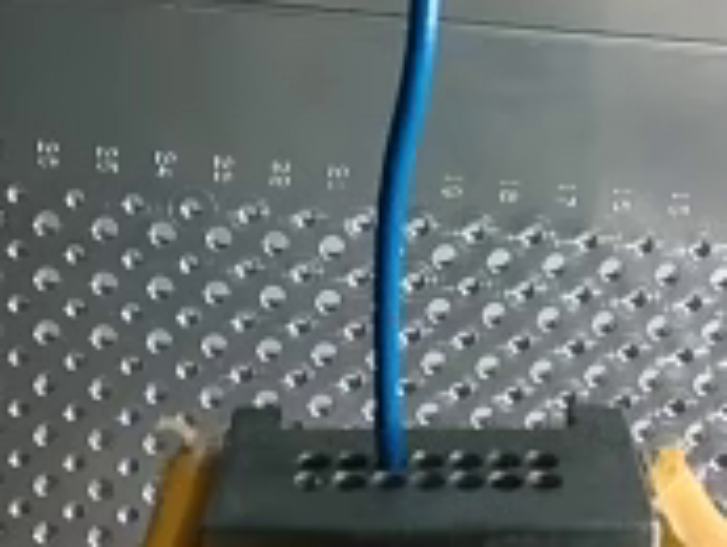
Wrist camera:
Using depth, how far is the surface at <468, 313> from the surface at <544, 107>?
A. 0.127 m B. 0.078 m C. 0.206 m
B.
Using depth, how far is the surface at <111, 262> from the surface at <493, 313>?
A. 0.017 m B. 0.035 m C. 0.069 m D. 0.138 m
D.
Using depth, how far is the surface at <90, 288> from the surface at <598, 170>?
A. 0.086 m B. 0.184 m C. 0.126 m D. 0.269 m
B.
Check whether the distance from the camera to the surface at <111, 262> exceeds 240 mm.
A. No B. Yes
B.
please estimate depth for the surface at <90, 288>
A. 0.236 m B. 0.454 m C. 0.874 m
B.
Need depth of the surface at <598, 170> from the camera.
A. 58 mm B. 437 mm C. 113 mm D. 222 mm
B.
